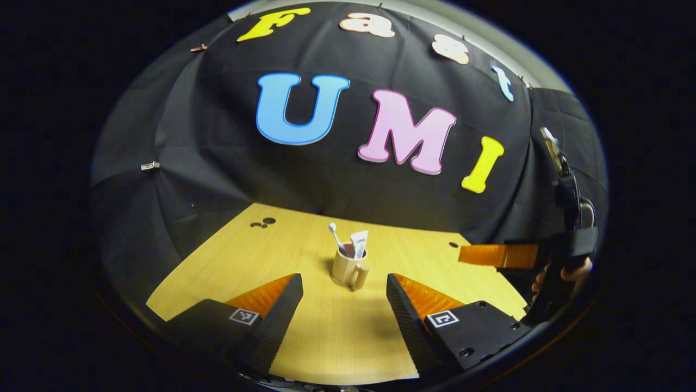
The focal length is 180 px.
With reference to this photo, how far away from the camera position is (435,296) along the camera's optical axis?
0.320 feet

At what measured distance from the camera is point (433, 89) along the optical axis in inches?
19.37

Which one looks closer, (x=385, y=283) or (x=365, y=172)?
(x=385, y=283)

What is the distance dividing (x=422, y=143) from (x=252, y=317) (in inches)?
28.27

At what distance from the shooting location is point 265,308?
80mm

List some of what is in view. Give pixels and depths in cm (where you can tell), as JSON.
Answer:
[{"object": "side handle", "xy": [362, 276], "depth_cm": 36.5}, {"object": "white toothpaste tube", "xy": [358, 242], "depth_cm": 36.4}, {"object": "pale wooden worktop", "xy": [304, 326], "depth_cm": 25.6}, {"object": "white toothbrush", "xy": [333, 229]}]

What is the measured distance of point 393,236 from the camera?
70.4cm

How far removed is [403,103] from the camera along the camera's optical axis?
53.0 cm

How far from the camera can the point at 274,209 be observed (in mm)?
718

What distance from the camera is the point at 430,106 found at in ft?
1.740

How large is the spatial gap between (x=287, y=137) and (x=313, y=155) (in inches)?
5.04

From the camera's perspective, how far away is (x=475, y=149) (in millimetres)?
601

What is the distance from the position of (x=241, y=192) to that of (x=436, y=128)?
2.869 ft

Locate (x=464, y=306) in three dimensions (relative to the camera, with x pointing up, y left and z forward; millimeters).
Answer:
(-73, -70, 68)

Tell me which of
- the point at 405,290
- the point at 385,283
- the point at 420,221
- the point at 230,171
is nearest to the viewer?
the point at 405,290

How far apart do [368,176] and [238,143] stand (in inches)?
21.64

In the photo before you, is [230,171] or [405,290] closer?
[405,290]

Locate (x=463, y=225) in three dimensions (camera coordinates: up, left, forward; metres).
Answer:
(-0.154, -0.621, 0.788)
